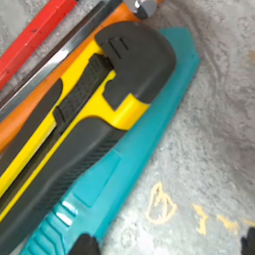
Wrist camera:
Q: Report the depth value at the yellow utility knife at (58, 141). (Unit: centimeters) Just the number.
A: 15.0
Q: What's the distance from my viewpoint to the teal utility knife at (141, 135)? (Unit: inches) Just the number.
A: 6.1
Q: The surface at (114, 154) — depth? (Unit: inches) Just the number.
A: 6.2
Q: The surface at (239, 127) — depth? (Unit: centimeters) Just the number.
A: 15.1
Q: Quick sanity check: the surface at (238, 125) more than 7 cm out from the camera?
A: Yes.
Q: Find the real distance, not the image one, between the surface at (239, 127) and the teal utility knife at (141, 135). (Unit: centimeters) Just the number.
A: 4.3
